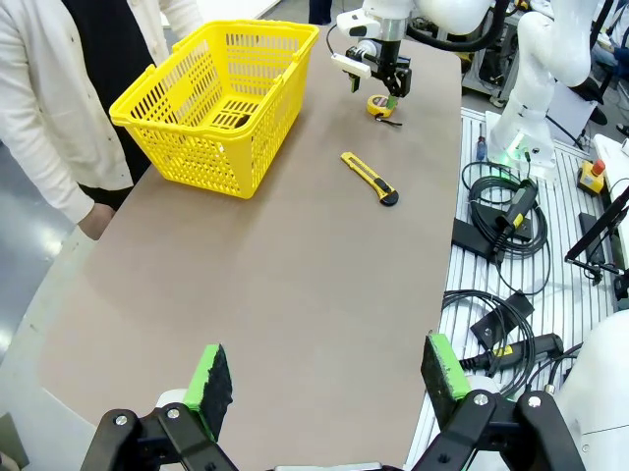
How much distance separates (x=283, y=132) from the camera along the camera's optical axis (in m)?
0.656

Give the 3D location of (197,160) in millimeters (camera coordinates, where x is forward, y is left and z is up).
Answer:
(529, 181, 123)

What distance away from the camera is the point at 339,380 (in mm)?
456

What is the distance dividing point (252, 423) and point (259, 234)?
11.72 inches

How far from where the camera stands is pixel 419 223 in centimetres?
59.1

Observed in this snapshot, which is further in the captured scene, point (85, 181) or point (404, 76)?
point (85, 181)

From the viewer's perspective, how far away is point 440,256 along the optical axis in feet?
1.826

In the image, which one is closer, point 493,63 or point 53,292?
point 53,292

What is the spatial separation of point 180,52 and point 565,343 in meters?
0.985

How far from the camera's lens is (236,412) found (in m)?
0.432

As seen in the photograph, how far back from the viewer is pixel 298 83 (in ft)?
2.081

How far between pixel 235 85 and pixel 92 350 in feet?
2.041

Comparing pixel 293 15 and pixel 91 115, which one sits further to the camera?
pixel 293 15

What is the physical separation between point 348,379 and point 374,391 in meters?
0.040

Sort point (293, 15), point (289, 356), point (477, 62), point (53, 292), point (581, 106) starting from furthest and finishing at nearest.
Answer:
point (293, 15), point (477, 62), point (581, 106), point (53, 292), point (289, 356)

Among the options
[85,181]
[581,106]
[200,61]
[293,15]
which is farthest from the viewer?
[293,15]

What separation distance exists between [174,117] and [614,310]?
1086 millimetres

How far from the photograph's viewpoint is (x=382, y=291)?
1.726ft

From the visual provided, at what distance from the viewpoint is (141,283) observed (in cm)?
53.2

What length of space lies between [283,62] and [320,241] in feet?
1.277

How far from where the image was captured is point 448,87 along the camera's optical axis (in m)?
0.815

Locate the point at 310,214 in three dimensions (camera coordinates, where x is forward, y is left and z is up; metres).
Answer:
(0.601, 0.004, 0.041)

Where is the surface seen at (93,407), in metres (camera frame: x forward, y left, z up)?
(0.421, 0.329, -0.255)
